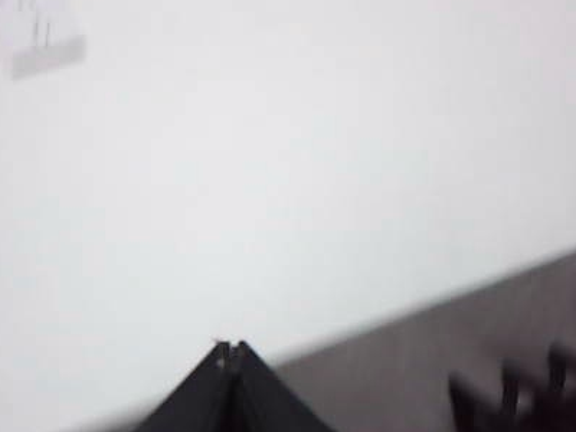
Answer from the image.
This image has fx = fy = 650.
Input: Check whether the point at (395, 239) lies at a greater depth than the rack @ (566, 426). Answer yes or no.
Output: yes
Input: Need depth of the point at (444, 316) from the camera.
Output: It's about 86.6 centimeters away.
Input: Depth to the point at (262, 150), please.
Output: It's about 82.7 centimeters away.
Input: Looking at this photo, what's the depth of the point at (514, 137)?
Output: 93.1 centimeters or so.
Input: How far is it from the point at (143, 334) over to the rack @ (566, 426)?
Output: Close to 48.6 centimeters.
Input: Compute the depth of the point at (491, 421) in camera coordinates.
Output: Somewhere near 54.9 centimeters.
